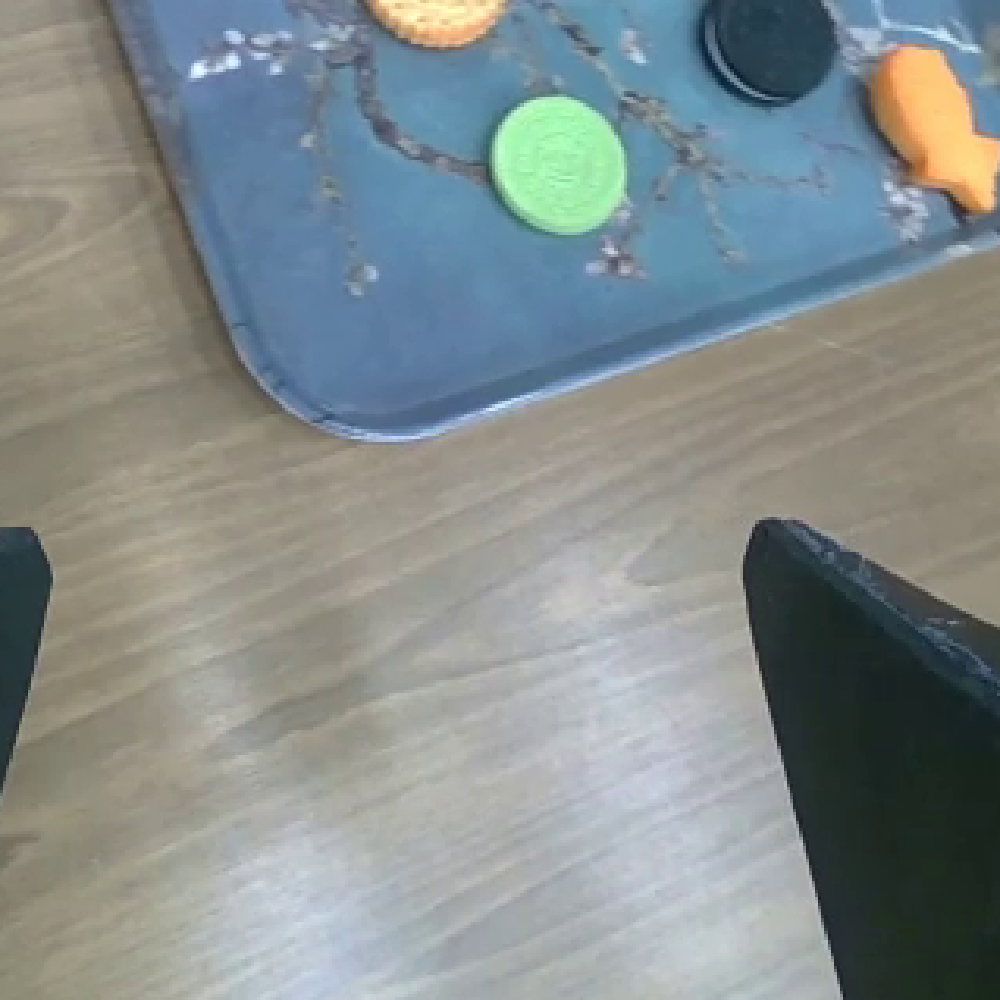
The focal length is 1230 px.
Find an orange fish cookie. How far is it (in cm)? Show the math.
Location: (920, 101)
Edge pixels: (888, 57), (989, 208)
Apparent span = sqrt((989 - 888)^2 + (208 - 57)^2) = 182 px
Physical span: about 6.3 cm
Distance = focal length * physical span / apparent span = 1230 * 6.3 / 182 = 42.6 cm
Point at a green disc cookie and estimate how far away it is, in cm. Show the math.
Location: (559, 152)
Edge pixels: (490, 166), (625, 166)
Apparent span = 625 - 490 = 135 px
Physical span: about 4.5 cm
Distance = focal length * physical span / apparent span = 1230 * 4.5 / 135 = 41.0 cm
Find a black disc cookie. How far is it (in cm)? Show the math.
Location: (766, 26)
Edge pixels: (708, 7), (829, 68)
Apparent span = sqrt((829 - 708)^2 + (68 - 7)^2) = 136 px
Physical span: about 4.6 cm
Distance = focal length * physical span / apparent span = 1230 * 4.6 / 136 = 41.6 cm
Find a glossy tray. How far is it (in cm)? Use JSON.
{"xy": [390, 305], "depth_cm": 37.3}
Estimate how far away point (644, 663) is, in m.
0.369
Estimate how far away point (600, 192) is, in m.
0.387
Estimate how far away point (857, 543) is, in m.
0.393
